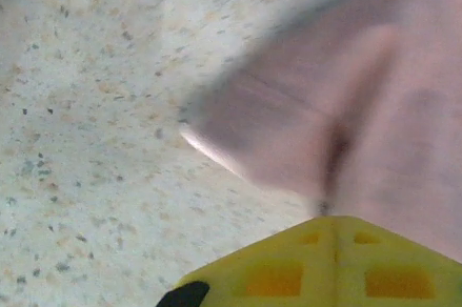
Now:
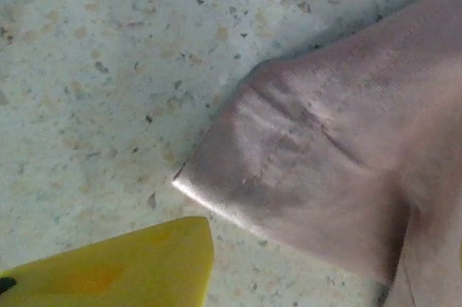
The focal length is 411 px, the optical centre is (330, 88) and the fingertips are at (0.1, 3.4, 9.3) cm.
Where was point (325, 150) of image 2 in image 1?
[291, 106]
